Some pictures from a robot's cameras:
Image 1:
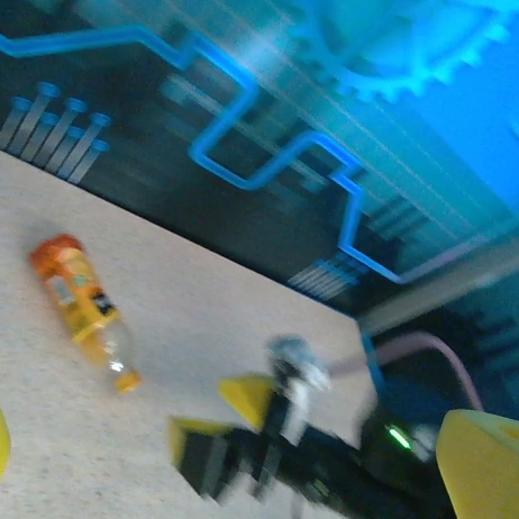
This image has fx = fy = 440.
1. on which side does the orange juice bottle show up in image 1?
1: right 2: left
2: left
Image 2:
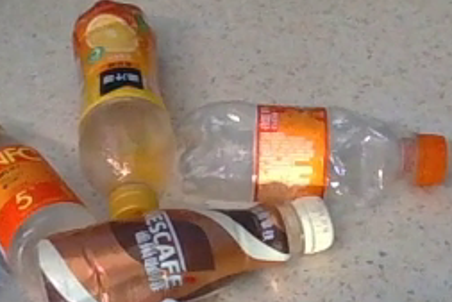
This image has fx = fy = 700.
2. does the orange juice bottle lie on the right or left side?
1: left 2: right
1: left
